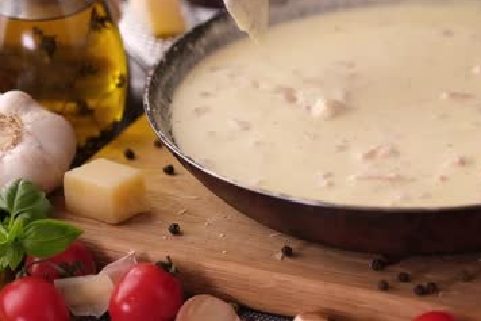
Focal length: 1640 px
The distance between the camera and the basil leaf located at [47, 237] comes out to 68.3 cm.
The range from the camera to the red cherry tomato located at [62, 262] is 70.9 cm.
The camera is separated from the piece of cheese located at [106, 191] by 73.4 cm.
Going straight from the red cherry tomato located at [62, 262] to the basil leaf located at [47, 237] covers 2.9 cm.
A string stretched from the spot at [468, 130] to the piece of cheese located at [106, 191] would measure 16.6 cm.
